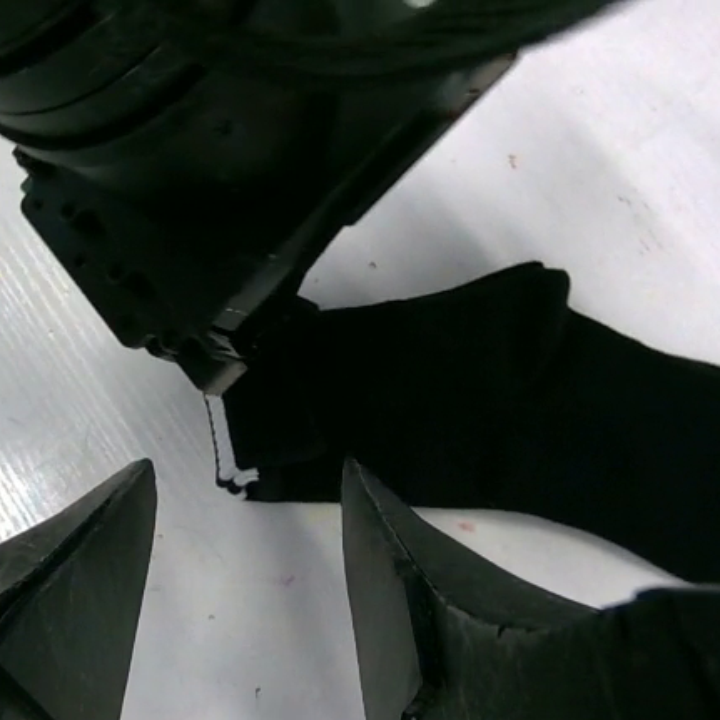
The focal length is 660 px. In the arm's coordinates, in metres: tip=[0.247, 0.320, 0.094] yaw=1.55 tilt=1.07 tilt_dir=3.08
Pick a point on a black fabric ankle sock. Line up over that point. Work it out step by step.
Black fabric ankle sock: at (483, 396)
Where the gripper would land: (240, 496)
Error right in the picture ≈ 0.088 m
Error up in the picture ≈ 0.036 m
Picture right, in the arm's axes = (cos(yaw), sin(yaw)) = (cos(1.55), sin(1.55)) = (0.021, 1.000)
Picture up, in the arm's axes = (-sin(yaw), cos(yaw)) = (-1.000, 0.021)
Move = error right × picture right + error up × picture up = 0.088 × (0.021, 1.000) + 0.036 × (-1.000, 0.021) = (-0.034, 0.089) m
Goal = tip + move = (0.247, 0.320) + (-0.034, 0.089) = (0.213, 0.409) m
Length of the move = √((-0.034)² + 0.089²) = 0.095 m
Lined up before the move (within 0.02 m)? 0.095 ≥ 0.02, so no
